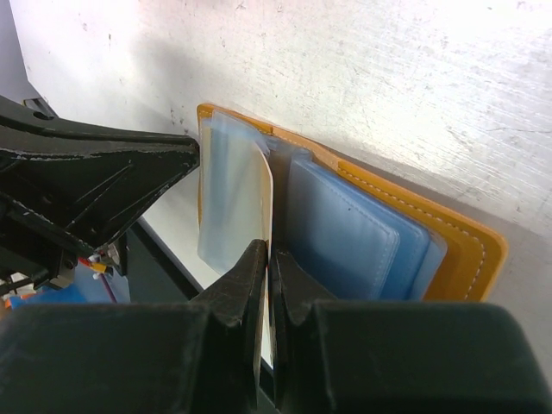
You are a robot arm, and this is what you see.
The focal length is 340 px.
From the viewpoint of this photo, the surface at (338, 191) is 11.5 centimeters away.
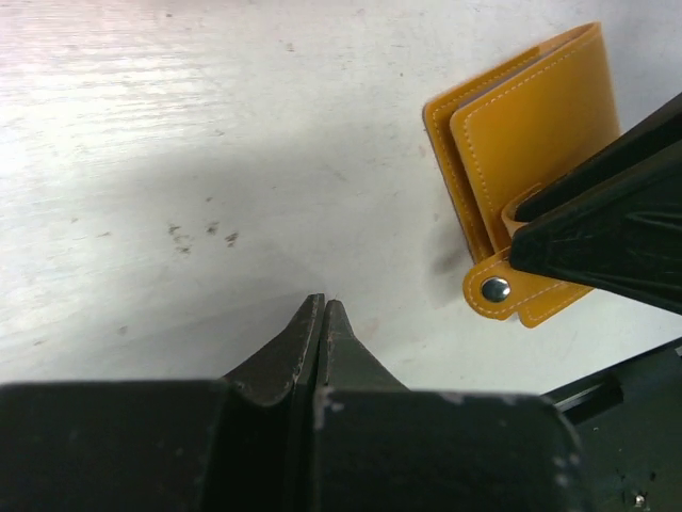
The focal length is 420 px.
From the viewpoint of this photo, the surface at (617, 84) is 19.2 centimeters away.
